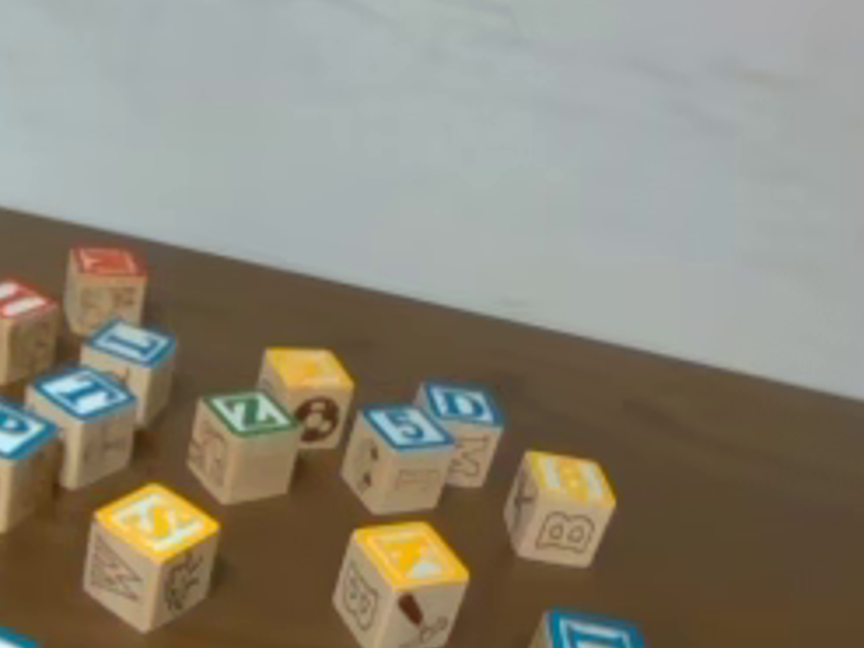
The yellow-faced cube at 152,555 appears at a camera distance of 13 inches.
